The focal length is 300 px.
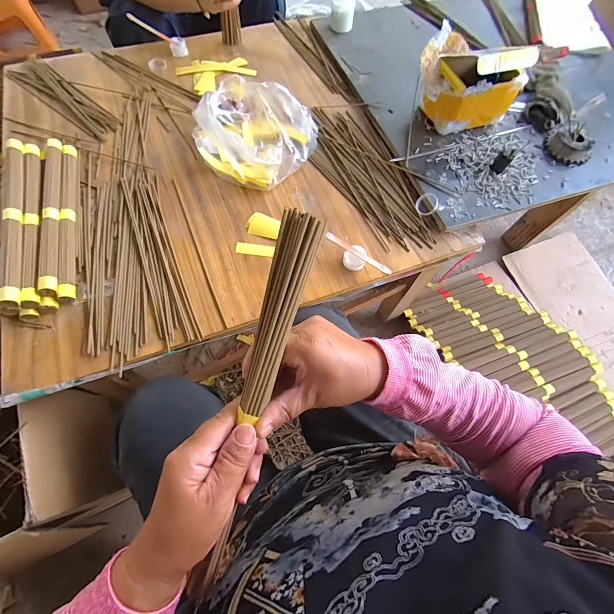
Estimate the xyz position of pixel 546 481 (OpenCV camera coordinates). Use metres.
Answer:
(0.186, 0.136, 0.236)

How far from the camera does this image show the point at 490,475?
0.294 m

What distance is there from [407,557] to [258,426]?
128mm

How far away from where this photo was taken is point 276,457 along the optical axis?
2.509 ft

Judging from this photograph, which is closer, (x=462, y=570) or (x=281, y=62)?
(x=462, y=570)

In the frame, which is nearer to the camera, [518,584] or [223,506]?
[518,584]

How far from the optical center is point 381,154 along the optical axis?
1.981ft

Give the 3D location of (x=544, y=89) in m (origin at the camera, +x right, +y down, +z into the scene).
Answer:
(0.495, -0.453, 0.631)

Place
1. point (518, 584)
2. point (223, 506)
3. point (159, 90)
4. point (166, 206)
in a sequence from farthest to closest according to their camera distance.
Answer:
point (159, 90)
point (166, 206)
point (223, 506)
point (518, 584)

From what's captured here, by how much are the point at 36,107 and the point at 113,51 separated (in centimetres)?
22.7

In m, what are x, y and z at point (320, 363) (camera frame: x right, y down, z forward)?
(0.010, 0.043, 0.230)

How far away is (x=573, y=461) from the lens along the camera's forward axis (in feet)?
0.783

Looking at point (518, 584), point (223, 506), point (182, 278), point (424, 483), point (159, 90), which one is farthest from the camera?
point (159, 90)

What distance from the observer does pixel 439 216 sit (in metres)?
0.533

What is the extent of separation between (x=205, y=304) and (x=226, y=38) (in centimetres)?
69.0

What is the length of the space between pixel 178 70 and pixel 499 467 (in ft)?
3.054

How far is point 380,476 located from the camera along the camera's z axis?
0.272 meters

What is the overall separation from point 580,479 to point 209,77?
0.898 metres

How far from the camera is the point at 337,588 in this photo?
19.0 centimetres

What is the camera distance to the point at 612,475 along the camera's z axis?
219 mm

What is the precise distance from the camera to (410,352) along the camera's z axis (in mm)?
271

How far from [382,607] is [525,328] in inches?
33.00

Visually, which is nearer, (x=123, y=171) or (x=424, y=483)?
(x=424, y=483)
